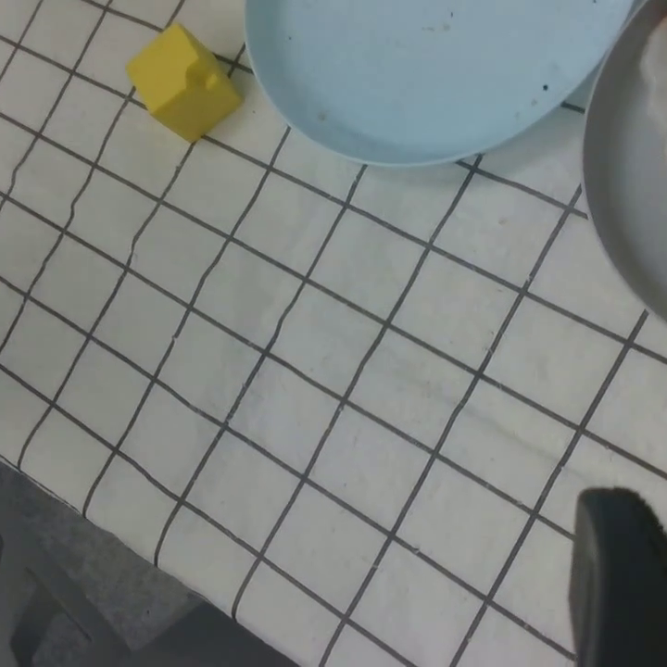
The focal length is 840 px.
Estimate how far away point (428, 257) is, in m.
0.38
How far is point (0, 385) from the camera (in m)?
0.46
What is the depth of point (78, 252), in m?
0.45
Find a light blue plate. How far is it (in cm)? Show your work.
Location: (410, 81)
Opposite edges: (260, 82), (580, 82)
Size in the image = 580 - 260 = 320 px
Real size ≈ 15.1 cm
Depth = focal length * real size / size in the image = 840 * 15.1 / 320 = 39.6 cm
